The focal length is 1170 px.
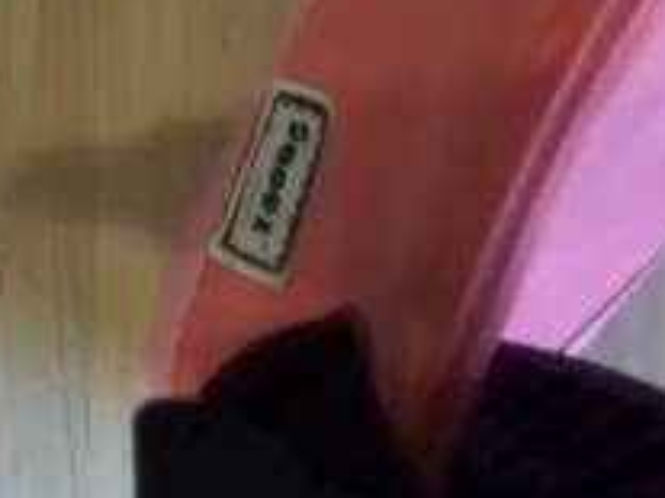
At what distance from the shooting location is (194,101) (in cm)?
27.5

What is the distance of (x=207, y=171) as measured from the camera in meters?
0.275

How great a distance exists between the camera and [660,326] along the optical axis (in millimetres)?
270

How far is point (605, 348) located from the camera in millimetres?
272

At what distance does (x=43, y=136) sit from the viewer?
0.910 ft

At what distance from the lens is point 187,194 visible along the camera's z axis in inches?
10.84
